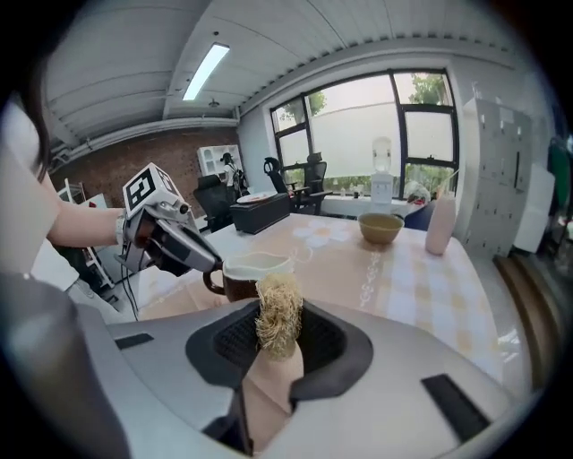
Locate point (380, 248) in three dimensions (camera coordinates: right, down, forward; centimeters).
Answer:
(22.7, 3.9, 27.5)

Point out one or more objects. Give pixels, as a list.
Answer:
- cup [246, 273]

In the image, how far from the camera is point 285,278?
96 millimetres

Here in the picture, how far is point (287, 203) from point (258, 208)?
15.9 cm

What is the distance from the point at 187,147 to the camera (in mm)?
2405

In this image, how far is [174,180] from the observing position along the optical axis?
236.4 centimetres

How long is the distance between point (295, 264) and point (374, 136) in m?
2.68

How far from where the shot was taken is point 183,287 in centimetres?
25.3

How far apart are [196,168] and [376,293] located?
3663 mm

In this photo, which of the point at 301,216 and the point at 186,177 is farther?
the point at 186,177

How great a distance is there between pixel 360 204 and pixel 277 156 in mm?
2191

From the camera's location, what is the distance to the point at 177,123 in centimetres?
188.6

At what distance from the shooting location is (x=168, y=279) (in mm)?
280

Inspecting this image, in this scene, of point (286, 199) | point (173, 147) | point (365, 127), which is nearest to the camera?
point (286, 199)

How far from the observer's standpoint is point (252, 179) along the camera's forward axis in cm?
353.9

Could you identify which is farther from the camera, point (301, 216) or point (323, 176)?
point (323, 176)

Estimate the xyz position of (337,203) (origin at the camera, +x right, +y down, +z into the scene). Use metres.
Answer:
(1.020, -0.518, 2.369)

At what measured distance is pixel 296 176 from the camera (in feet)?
10.02
